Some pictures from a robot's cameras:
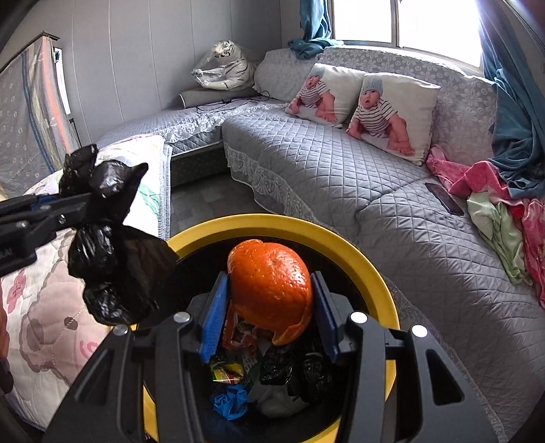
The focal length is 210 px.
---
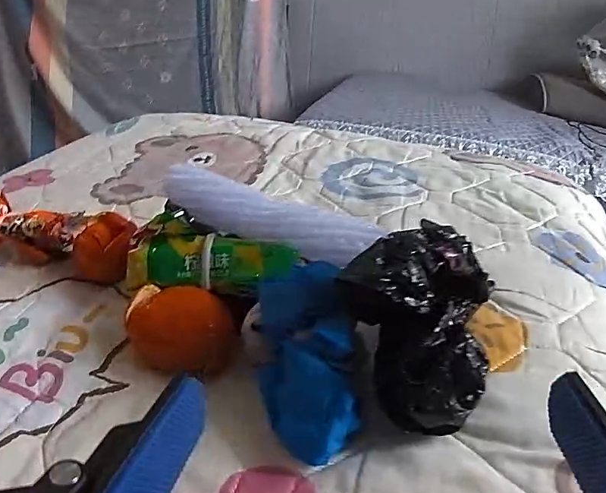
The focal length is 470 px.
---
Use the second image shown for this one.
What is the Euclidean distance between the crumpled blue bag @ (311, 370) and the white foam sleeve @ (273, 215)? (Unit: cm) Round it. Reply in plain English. About 10 centimetres apart.
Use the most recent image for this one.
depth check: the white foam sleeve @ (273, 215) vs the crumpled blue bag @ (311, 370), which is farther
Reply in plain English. That's the white foam sleeve.
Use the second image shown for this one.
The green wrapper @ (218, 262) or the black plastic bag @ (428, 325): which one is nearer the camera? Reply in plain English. I'd say the black plastic bag.
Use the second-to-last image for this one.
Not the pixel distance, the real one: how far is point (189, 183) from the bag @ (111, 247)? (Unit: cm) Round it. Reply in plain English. Just about 133 centimetres.
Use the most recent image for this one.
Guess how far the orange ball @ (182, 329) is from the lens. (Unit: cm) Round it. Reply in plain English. The depth is 24 centimetres.
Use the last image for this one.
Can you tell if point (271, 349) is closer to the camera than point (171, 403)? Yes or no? no
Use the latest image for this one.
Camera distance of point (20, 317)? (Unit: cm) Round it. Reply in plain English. 28 centimetres or so.
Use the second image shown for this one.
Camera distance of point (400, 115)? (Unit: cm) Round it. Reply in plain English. Approximately 125 centimetres.
